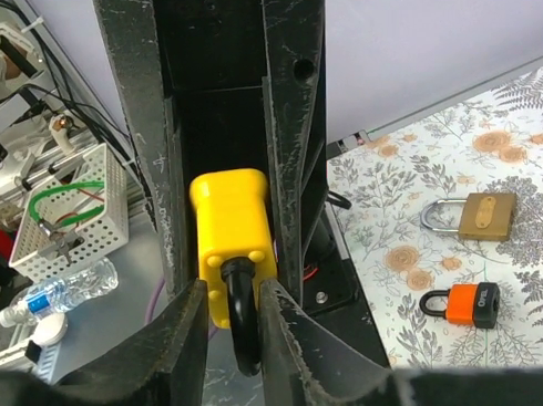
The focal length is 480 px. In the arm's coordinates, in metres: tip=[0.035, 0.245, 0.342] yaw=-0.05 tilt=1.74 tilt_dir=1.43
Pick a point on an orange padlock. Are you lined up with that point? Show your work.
Orange padlock: at (468, 303)
Spot straight below the gripper: (232, 286)
Error right in the image ≈ 0.089 m
Error up in the image ≈ 0.208 m (measured parallel to the ground, though from here the point appears below the landing spot)
Image right, in the arm's axes = (cos(yaw), sin(yaw)) = (cos(-0.05), sin(-0.05)) = (0.999, -0.050)
Image up, in the arm's axes = (-sin(yaw), cos(yaw)) = (0.050, 0.999)
Move = error right × image right + error up × image up = 0.089 × (0.999, -0.050) + 0.208 × (0.050, 0.999) = (0.099, 0.203) m
Target = tip + move = (0.035, 0.245) + (0.099, 0.203) = (0.134, 0.448) m
Distance to move = √(0.099² + 0.203²) = 0.226 m
Lined up (within 0.02 m)? 0.226 ≥ 0.02, so no
